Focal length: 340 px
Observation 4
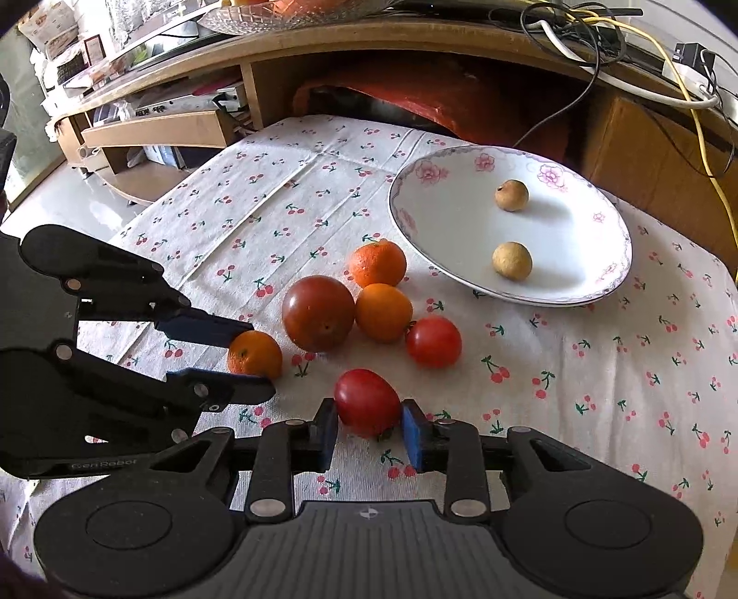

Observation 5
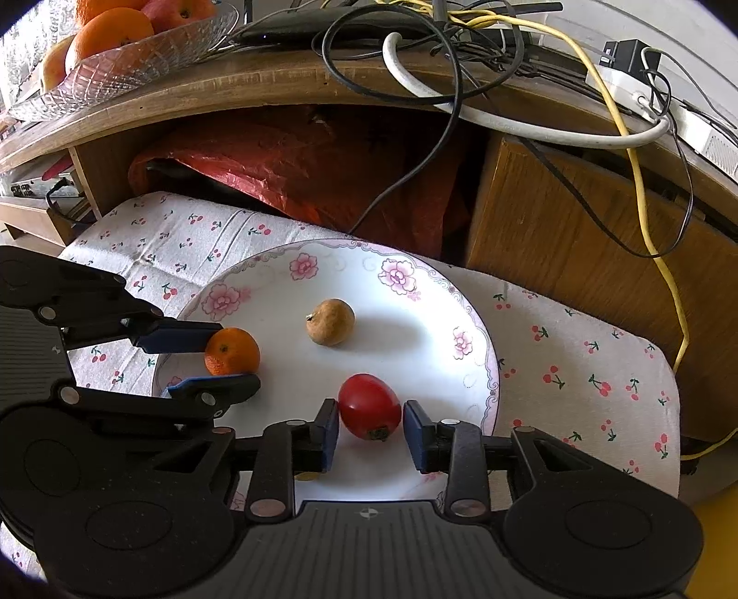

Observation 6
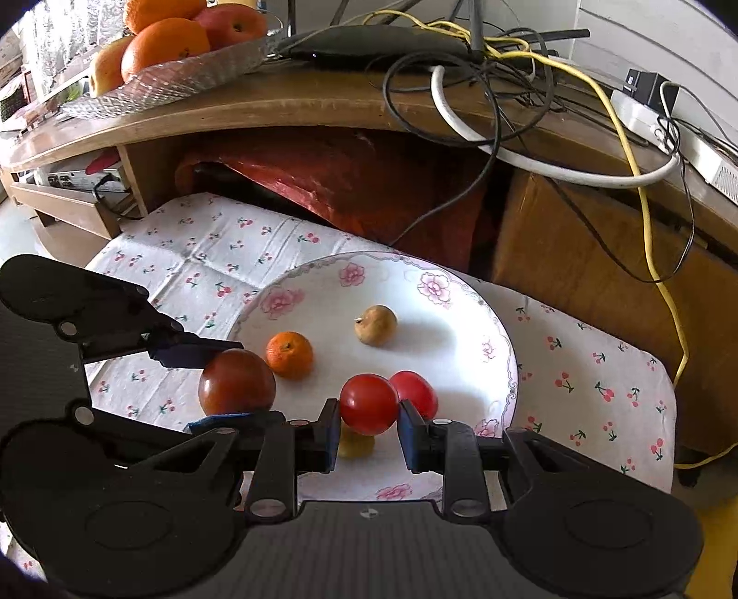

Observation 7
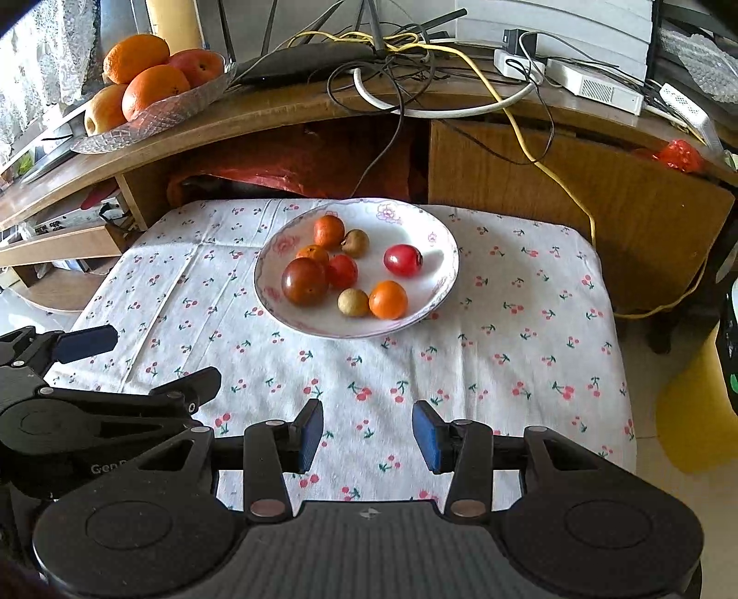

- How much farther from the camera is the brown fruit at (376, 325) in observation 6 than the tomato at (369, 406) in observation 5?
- 7.7 cm
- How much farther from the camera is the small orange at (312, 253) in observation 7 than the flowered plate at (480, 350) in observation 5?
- 13.2 cm
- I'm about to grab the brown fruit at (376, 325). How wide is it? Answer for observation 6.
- around 3.0 cm
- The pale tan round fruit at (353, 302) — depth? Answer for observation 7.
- around 27.1 cm
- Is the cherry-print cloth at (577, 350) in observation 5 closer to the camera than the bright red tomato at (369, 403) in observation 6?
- no
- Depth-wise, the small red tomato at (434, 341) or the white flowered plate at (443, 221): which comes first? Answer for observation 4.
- the small red tomato
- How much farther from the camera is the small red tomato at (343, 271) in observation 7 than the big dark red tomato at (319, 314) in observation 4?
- 11.8 cm
